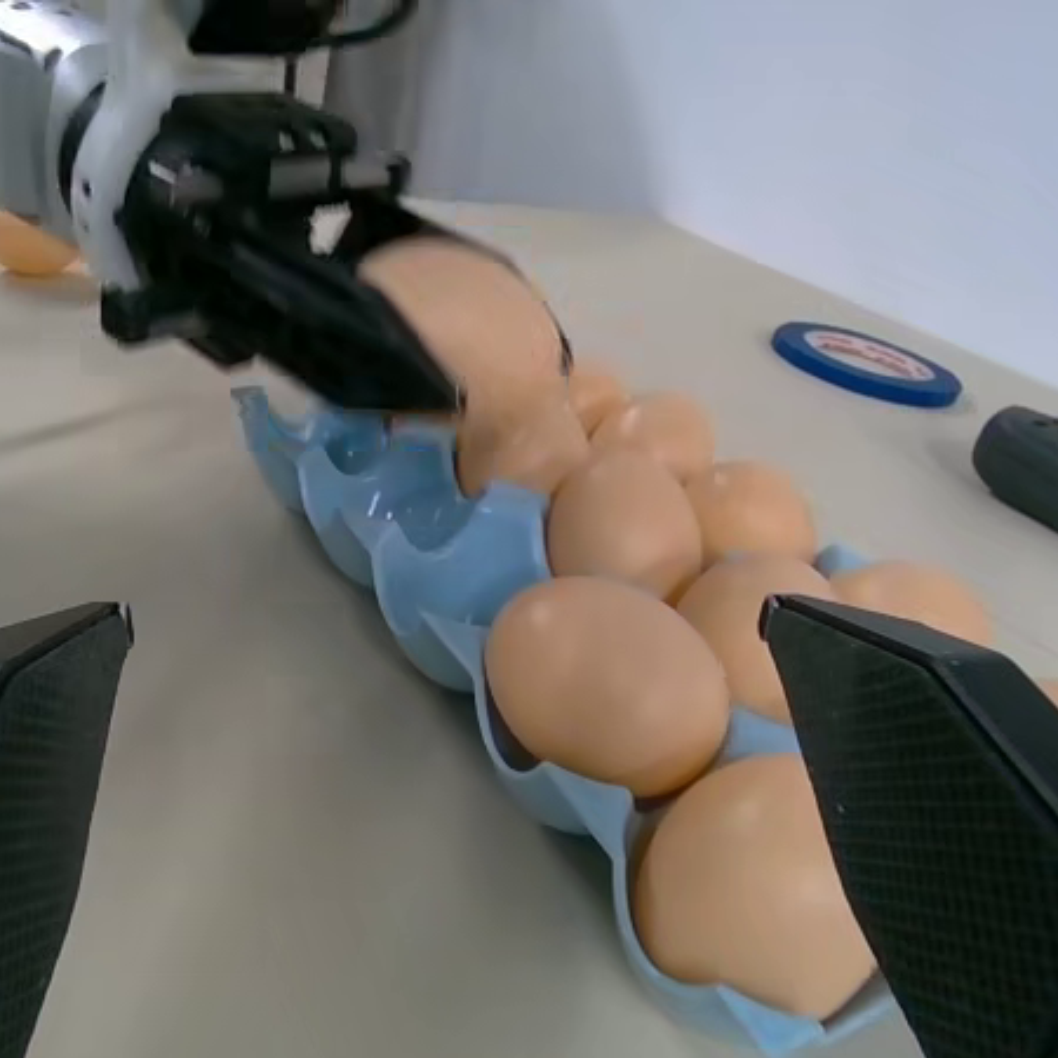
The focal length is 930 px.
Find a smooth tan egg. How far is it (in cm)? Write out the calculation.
Position in the image: (603, 680)
Endpoints: (489, 636), (727, 726)
Size in the image = √((727 − 489)² + (726 − 636)²) = 254 px
True size ≈ 4.9 cm
Distance = focal length × true size / size in the image = 930 × 4.9 / 254 = 17.9 cm
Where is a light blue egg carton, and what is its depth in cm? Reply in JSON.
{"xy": [443, 558], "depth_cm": 22.1}
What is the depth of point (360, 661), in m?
0.243
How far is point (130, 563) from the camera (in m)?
0.261
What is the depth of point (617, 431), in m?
0.270
